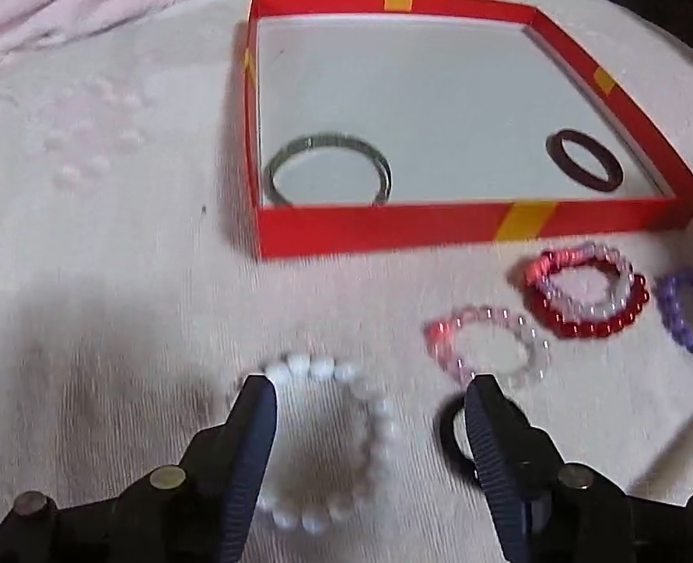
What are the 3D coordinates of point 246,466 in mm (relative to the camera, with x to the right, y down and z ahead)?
(-20, 37, 89)

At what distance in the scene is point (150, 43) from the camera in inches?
13.73

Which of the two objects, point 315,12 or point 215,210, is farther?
point 315,12

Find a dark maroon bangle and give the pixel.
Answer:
(586,159)

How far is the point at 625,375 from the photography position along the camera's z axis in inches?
7.43

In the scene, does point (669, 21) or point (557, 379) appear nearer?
point (557, 379)

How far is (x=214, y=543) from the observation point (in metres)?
0.07

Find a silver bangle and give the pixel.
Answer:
(327, 171)

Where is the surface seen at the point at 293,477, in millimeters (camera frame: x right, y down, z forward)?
(-19, 69, 159)

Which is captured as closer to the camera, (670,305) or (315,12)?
(670,305)

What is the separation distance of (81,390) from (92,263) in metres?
0.07

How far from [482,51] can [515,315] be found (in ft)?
0.83

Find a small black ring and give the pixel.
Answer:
[447,435]

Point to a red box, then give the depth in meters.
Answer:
(469, 223), 0.213 meters

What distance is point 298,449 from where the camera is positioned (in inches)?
6.51

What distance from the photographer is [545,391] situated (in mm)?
184

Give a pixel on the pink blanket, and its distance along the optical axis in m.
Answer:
[16,276], 0.197 m

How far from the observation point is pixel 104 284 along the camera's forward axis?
20.0cm

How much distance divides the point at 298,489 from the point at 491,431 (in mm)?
88

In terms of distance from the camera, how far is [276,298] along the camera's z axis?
204mm

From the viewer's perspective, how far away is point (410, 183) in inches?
9.64

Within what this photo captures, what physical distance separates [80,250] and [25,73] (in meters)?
0.26
